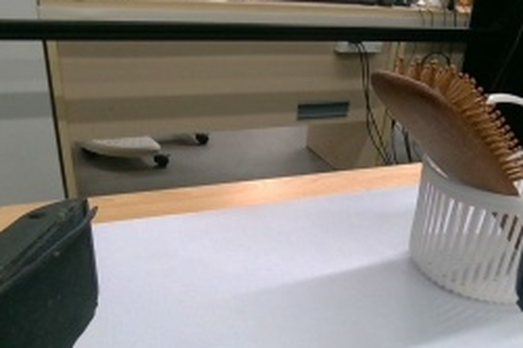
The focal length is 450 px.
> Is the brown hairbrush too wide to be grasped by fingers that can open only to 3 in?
nope
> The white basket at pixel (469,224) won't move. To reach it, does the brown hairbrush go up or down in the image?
down
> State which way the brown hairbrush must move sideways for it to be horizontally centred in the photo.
left
